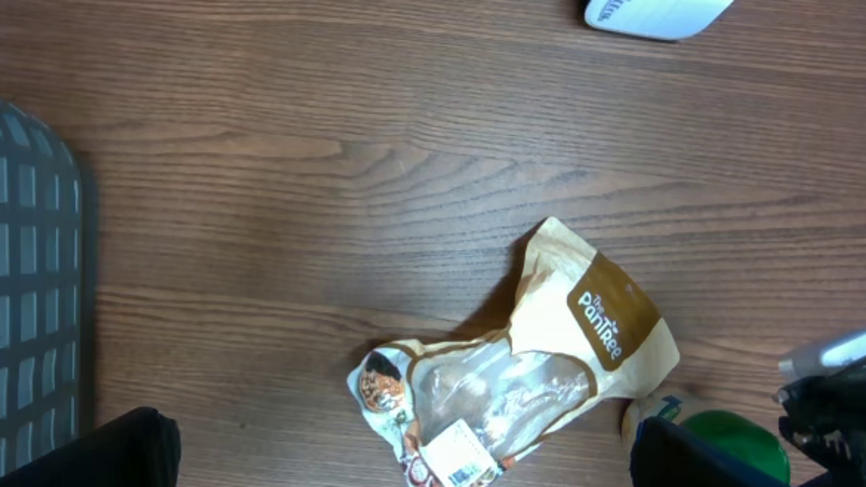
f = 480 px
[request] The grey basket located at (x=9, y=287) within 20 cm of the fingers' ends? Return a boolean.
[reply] False
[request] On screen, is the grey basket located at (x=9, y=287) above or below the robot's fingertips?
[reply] Above
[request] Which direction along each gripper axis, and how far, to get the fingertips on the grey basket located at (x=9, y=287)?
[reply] Left: 19.7 cm / down: 4.2 cm / forward: 13.9 cm
